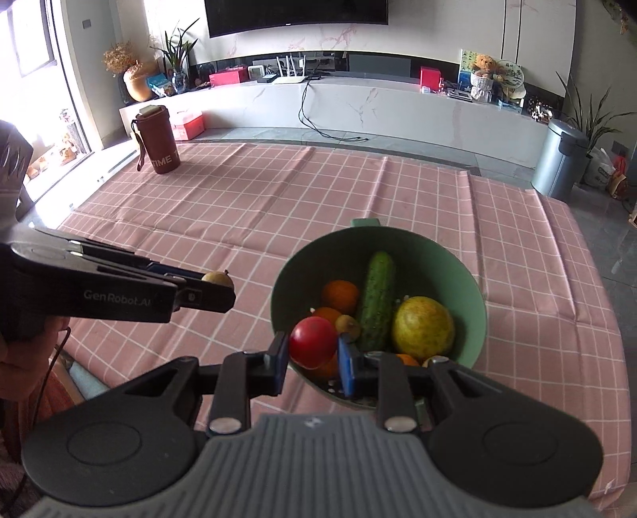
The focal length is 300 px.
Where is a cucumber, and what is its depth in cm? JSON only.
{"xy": [374, 317], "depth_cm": 28.4}
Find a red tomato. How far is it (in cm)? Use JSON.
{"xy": [313, 338], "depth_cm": 13.8}
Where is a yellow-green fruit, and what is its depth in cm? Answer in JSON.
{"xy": [423, 331], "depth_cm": 25.5}
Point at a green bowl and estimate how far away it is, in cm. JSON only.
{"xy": [428, 270], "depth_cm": 31.3}
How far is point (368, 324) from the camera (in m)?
0.280
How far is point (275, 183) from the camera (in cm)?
55.1
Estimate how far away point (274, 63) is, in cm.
170.8
